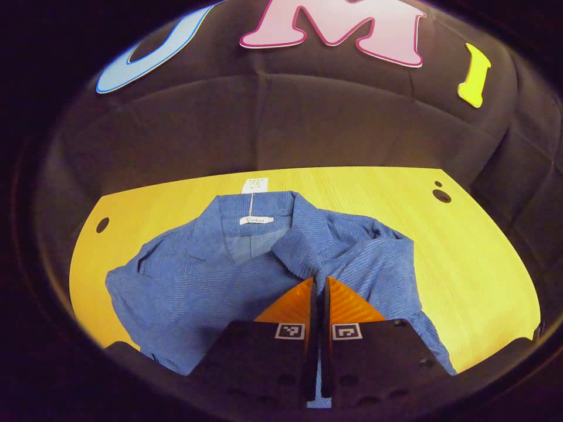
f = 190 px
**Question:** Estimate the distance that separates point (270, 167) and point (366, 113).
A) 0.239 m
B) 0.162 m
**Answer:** A

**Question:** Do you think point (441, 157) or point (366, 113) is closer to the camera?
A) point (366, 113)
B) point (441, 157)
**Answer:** A

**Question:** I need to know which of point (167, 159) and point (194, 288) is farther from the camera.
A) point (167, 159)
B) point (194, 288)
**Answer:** A

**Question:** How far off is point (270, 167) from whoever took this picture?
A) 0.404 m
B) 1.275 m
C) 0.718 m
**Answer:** A

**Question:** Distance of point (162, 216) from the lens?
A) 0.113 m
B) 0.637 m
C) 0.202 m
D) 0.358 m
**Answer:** D

